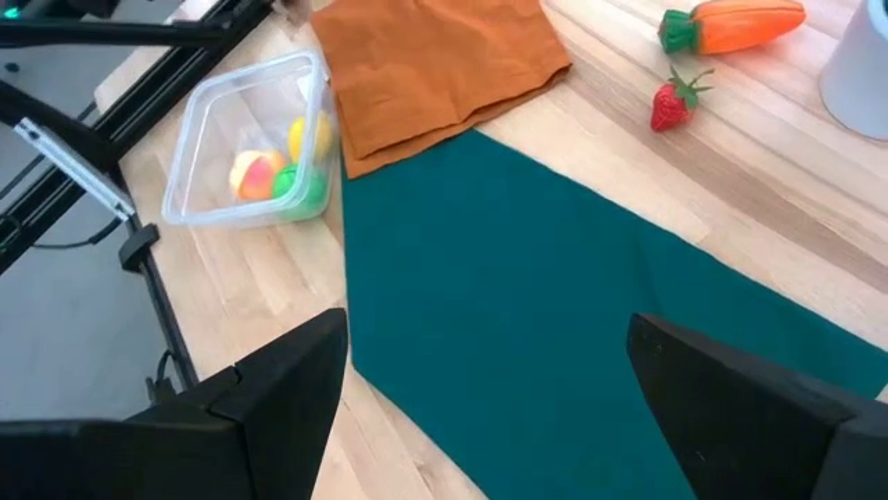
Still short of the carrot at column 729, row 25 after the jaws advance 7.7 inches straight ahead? yes
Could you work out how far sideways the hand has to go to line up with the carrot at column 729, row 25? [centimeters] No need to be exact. 20 right
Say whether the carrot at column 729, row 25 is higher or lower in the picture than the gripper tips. higher
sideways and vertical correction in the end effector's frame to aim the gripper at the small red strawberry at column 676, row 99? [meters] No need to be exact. 0.16 right, 0.05 up
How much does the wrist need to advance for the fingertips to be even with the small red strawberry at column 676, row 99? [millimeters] 252
